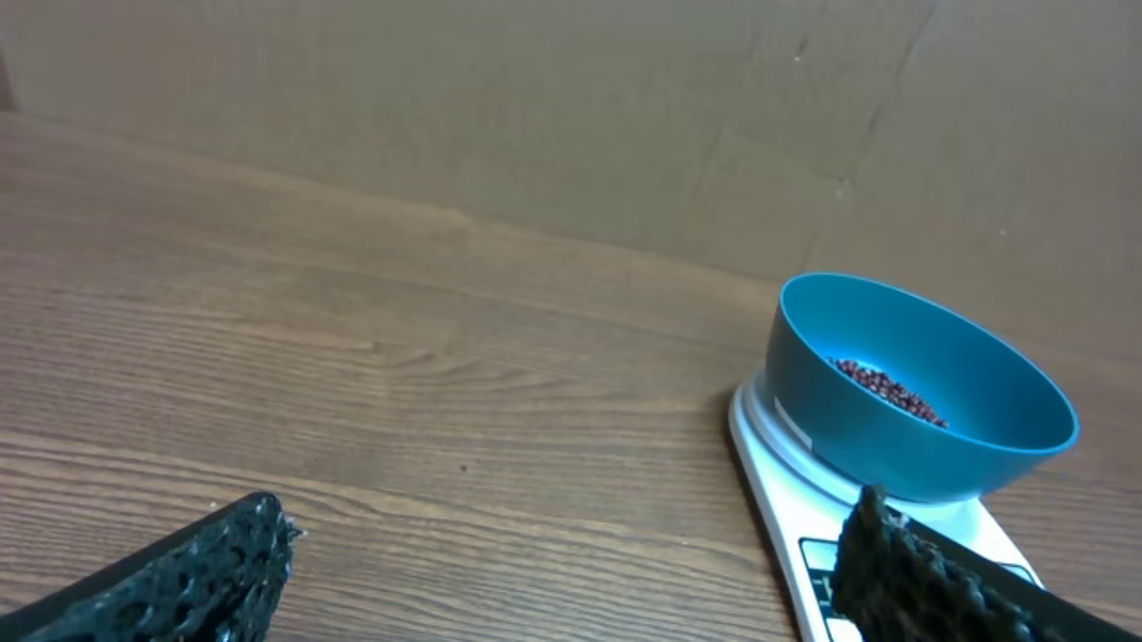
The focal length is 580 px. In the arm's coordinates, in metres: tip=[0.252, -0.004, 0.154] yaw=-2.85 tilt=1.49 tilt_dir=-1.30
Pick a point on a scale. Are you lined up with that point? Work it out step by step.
Scale: at (807, 493)
Where the gripper would land if lowered vertically: below the image
Error right in the image ≈ 0.173 m
Error up in the image ≈ 0.166 m
Image right, in the arm's axes = (cos(yaw), sin(yaw)) = (cos(-2.85), sin(-2.85)) = (-0.958, -0.287)
Image up, in the arm's axes = (-sin(yaw), cos(yaw)) = (0.287, -0.958)
Move = error right * image right + error up * image up = 0.173 * (-0.958, -0.287) + 0.166 * (0.287, -0.958) = (-0.118, -0.209) m
New position = tip + move = (0.252, -0.004) + (-0.118, -0.209) = (0.134, -0.213) m
Length of the move = sqrt((-0.118)^2 + (-0.209)^2) = 0.240 m
Lined up (within 0.02 m)? 0.240 >= 0.02, so no
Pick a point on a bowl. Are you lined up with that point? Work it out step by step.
Bowl: at (846, 318)
Where the gripper would land if lowered vertically: below the image
Error right in the image ≈ 0.223 m
Error up in the image ≈ 0.292 m
Image right, in the arm's axes = (cos(yaw), sin(yaw)) = (cos(-2.85), sin(-2.85)) = (-0.958, -0.287)
Image up, in the arm's axes = (-sin(yaw), cos(yaw)) = (0.287, -0.958)
Move = error right * image right + error up * image up = 0.223 * (-0.958, -0.287) + 0.292 * (0.287, -0.958) = (-0.130, -0.344) m
New position = tip + move = (0.252, -0.004) + (-0.130, -0.344) = (0.122, -0.348) m
Length of the move = sqrt((-0.130)^2 + (-0.344)^2) = 0.368 m
Lined up (within 0.02 m)? 0.368 >= 0.02, so no
